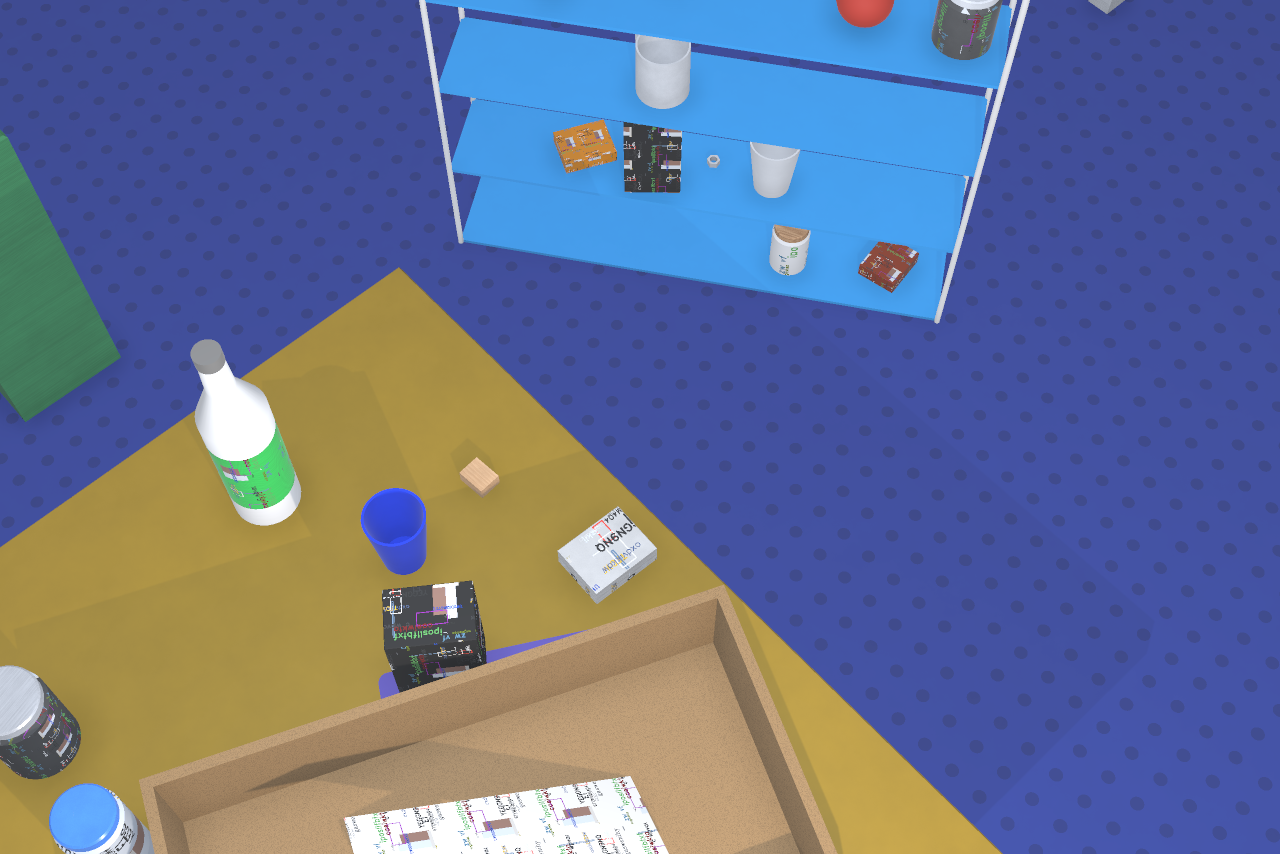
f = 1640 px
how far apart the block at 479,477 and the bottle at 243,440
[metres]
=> ~0.29 meters
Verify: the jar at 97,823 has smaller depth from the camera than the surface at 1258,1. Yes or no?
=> Yes
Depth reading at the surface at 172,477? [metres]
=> Roughly 1.87 meters from the viewpoint.
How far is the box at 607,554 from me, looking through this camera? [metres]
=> It's about 1.79 meters away.
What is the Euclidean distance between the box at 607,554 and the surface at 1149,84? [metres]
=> 1.86 meters
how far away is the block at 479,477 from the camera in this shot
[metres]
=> 1.85 meters from the camera.
